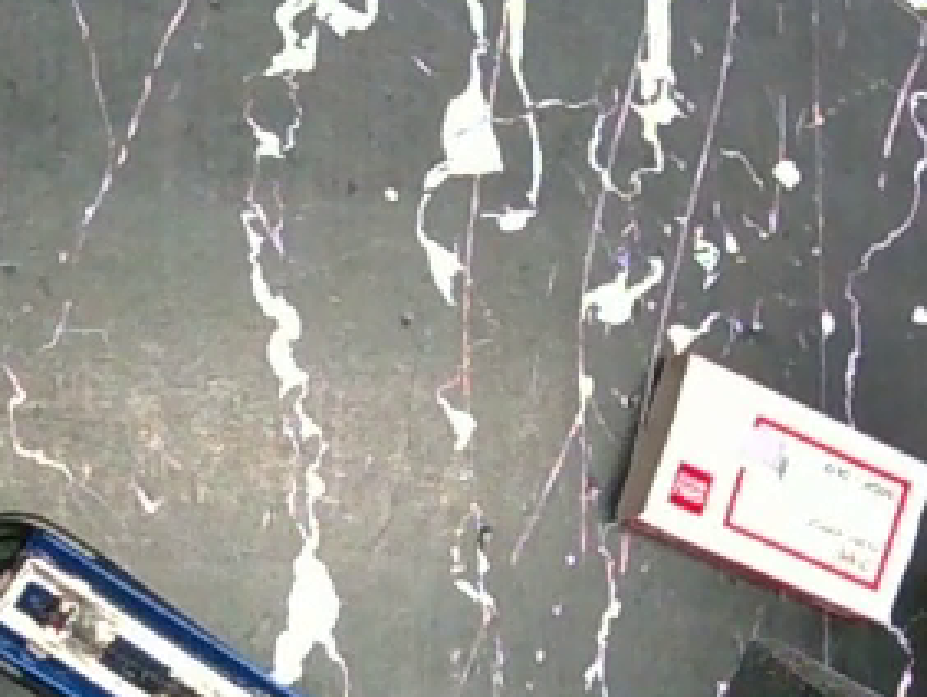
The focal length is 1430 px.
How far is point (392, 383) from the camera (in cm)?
30.1
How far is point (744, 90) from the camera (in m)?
0.328
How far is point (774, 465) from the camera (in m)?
0.315
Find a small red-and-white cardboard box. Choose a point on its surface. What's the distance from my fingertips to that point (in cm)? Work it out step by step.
Where the fingertips would meet: pixel (293, 660), depth ~ 14.9 cm
Small red-and-white cardboard box: pixel (764, 484), depth ~ 31.4 cm
Ahead = object depth - fingertip depth = 31.4 - 14.9 = 16.5 cm
Right of the fingertips ~ 10.2 cm
Down from the fingertips ~ -1.9 cm
Straight-line distance = sqrt(ahead**2 + right**2 + down**2) = sqrt(16.5**2 + 10.2**2 + (-1.9)**2) = 19.5 cm
